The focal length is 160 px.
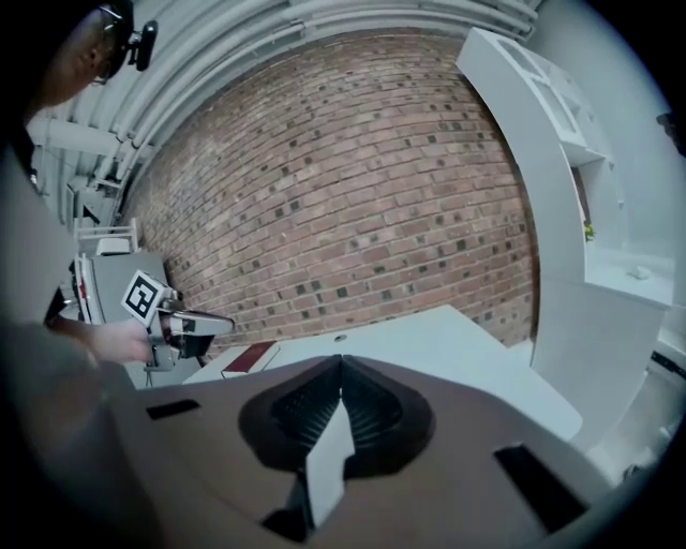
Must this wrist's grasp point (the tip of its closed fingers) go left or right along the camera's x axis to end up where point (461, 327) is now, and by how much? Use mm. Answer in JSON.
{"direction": "right", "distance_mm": 380}

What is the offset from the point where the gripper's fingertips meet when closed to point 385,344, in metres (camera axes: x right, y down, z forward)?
(0.141, 0.181, 0.403)

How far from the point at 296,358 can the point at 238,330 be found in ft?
1.593

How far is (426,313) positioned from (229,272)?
38.00 inches

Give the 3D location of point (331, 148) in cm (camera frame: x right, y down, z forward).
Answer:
(-5.8, -54.0, 58.4)

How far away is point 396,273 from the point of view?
636 millimetres

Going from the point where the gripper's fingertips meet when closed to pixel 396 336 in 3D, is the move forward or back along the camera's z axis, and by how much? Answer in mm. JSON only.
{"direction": "forward", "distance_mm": 430}

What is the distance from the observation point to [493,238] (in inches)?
21.78

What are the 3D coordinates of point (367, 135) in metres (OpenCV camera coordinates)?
(0.092, -0.591, 0.557)

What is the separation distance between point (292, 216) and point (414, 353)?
2.246ft

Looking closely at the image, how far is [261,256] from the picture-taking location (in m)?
0.705

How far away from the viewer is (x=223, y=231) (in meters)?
0.714

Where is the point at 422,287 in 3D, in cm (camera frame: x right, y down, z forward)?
(32.1, 5.3, 63.0)

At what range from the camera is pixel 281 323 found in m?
0.747

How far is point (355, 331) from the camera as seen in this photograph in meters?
0.659

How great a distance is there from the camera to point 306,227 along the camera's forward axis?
65.5 cm

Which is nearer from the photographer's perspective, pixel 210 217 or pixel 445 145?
pixel 445 145

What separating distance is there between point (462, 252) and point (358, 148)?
61.3cm

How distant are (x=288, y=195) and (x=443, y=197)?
2.129 feet

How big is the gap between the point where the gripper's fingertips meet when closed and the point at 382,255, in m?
0.563

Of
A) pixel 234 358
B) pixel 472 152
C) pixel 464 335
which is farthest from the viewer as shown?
pixel 234 358

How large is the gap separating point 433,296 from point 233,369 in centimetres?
84.7

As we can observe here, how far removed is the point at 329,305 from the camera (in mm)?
697

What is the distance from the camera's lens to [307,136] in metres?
0.585

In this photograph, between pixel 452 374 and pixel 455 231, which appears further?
pixel 455 231

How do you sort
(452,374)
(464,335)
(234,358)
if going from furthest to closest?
(234,358) → (464,335) → (452,374)
